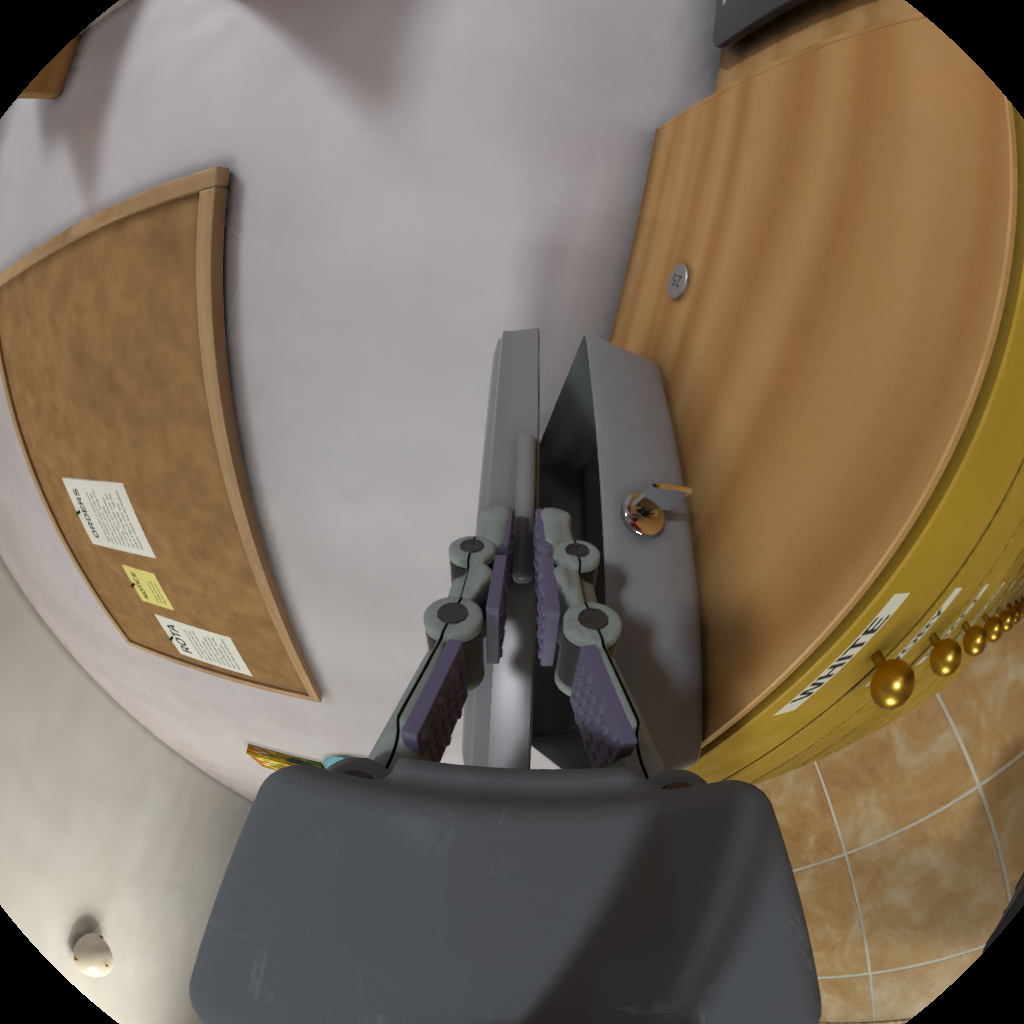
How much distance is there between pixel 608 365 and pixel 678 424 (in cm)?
5.3

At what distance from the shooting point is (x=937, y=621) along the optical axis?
10.7cm

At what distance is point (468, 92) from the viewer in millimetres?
186

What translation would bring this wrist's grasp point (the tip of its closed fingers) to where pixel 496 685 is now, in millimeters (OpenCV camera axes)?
(-10, 51, 1)

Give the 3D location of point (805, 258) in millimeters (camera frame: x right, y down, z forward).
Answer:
(114, -99, 98)

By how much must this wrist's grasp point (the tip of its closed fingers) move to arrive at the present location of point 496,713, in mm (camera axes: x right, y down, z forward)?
(-10, 61, -4)

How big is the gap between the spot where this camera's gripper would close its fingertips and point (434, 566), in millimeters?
371

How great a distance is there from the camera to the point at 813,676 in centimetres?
10.4

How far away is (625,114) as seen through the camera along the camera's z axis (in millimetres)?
199

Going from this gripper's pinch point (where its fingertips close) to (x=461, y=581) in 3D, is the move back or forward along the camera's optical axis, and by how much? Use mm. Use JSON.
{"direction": "back", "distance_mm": 25}

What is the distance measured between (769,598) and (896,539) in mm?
58

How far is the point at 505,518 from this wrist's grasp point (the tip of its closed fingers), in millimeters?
15

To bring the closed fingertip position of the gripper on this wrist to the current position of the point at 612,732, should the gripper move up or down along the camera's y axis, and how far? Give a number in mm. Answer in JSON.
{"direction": "down", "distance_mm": 27}

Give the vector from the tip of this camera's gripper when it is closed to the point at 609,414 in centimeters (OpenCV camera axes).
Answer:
(4.7, -6.7, 5.7)

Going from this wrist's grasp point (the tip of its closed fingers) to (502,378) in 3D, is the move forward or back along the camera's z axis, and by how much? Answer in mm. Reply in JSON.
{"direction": "forward", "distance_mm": 63}

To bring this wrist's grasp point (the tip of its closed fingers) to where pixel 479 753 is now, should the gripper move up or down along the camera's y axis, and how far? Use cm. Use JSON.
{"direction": "down", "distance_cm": 7.6}

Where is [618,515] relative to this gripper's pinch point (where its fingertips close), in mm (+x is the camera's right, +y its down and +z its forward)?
(44, -14, 33)

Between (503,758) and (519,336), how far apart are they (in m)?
0.217

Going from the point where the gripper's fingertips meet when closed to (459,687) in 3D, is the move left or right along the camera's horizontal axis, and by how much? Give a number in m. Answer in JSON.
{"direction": "left", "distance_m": 0.017}

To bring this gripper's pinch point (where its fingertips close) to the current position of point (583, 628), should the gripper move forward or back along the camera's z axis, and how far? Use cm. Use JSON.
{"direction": "back", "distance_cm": 5.0}
